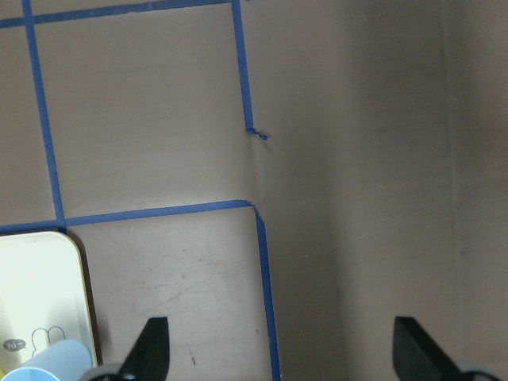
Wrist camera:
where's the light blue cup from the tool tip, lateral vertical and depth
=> left by 8.7 inches, then down by 6.0 inches, then forward by 9.0 inches
